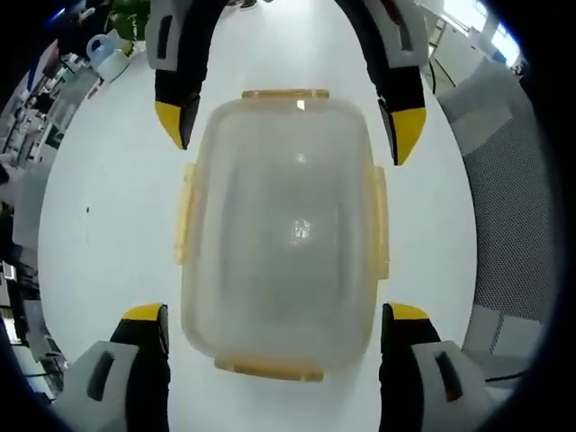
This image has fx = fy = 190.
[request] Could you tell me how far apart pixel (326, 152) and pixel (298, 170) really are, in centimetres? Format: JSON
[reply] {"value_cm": 3.4}
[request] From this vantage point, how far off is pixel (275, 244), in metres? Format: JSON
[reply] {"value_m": 0.162}
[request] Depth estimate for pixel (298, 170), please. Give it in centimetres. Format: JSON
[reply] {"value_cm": 17.3}
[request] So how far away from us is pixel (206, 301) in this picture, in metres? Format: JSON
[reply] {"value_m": 0.158}
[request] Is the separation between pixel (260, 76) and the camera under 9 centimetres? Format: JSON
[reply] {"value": false}
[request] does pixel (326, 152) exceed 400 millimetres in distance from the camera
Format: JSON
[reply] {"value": false}
